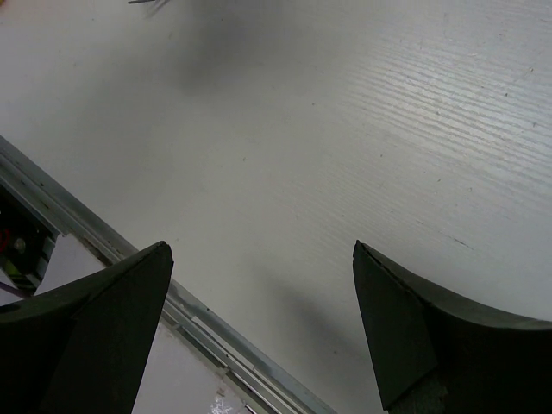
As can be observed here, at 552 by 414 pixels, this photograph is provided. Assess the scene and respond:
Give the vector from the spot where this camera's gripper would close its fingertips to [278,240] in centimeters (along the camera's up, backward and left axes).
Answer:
(-0.6, -12.3, -0.8)

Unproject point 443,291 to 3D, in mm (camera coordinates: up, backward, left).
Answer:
(-22, -92, -46)

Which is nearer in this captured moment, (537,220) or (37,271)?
(537,220)

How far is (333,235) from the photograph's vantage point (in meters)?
0.25

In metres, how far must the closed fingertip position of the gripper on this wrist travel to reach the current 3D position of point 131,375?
0.07

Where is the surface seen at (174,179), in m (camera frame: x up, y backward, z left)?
(0.031, -0.318, 0.096)

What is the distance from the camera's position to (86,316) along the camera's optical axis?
0.268 feet

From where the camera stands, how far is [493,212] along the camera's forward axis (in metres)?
0.20

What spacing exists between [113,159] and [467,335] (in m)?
0.37

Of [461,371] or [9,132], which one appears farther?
[9,132]

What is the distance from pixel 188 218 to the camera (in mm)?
313

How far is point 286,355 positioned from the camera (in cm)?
27.2

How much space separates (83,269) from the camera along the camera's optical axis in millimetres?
377

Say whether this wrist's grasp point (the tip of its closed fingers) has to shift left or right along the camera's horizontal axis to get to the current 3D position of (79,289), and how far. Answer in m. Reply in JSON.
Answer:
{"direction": "left", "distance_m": 0.046}

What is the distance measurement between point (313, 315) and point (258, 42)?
22.3 cm

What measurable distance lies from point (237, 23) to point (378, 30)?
0.393 ft

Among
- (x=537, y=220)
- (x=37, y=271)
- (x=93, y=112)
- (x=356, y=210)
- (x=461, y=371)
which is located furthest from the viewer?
(x=37, y=271)

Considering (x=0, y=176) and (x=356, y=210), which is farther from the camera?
(x=0, y=176)

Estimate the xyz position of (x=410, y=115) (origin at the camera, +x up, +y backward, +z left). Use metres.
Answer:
(0.065, -0.225, -0.090)

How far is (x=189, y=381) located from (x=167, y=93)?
270 mm

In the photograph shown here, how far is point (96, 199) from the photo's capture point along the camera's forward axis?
37.0cm

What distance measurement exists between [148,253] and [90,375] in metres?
0.05

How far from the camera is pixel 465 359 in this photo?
6.2 cm

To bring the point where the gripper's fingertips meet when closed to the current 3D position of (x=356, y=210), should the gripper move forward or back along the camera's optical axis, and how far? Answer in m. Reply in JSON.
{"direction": "forward", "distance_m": 0.094}

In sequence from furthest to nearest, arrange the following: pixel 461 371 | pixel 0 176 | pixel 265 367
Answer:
1. pixel 0 176
2. pixel 265 367
3. pixel 461 371

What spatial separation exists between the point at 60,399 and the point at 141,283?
43mm

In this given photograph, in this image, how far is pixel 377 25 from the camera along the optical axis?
9.16 inches
